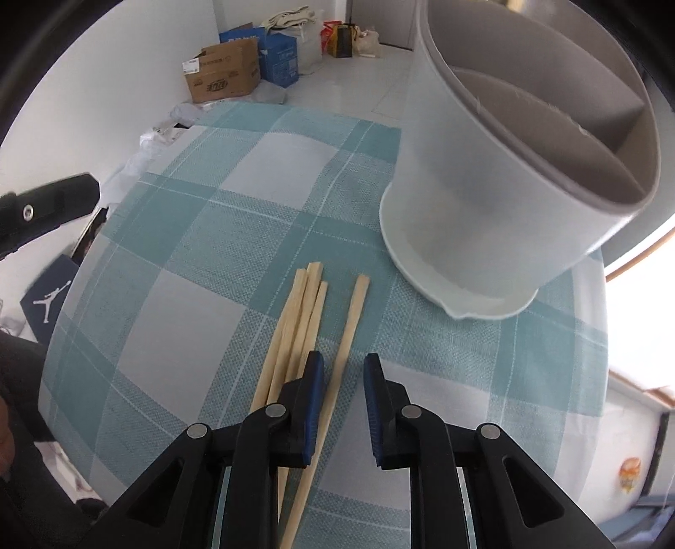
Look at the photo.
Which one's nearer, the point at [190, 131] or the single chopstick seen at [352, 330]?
single chopstick seen at [352, 330]

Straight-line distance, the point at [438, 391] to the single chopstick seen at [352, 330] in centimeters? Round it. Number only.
6

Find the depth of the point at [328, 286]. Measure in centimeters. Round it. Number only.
14

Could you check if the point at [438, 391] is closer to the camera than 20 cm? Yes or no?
yes

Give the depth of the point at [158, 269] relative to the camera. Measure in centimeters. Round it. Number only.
14

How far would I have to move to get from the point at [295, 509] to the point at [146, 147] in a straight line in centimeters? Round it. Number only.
100

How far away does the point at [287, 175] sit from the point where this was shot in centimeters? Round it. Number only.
17

